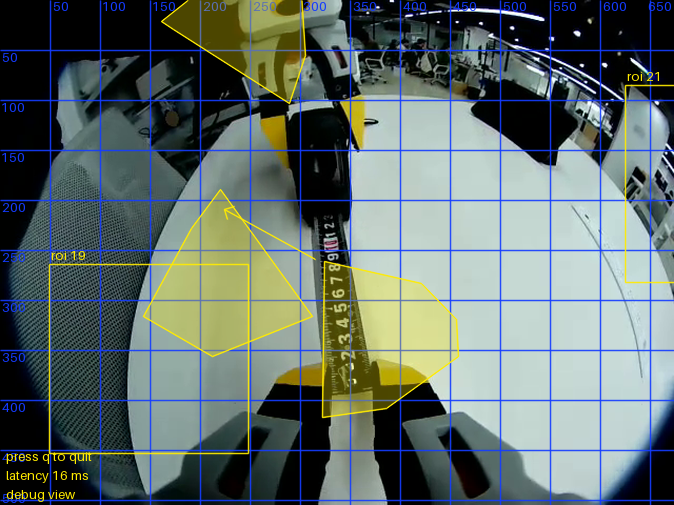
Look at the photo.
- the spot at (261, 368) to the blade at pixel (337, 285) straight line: 7 centimeters
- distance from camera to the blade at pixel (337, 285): 14 centimeters
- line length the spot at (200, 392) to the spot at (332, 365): 10 centimeters
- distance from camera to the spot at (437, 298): 14 centimeters
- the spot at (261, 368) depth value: 12 centimeters
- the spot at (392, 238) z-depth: 18 centimeters
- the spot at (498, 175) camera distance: 23 centimeters
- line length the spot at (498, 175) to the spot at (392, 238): 20 centimeters
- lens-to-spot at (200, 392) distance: 11 centimeters
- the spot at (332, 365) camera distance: 12 centimeters
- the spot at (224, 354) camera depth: 13 centimeters
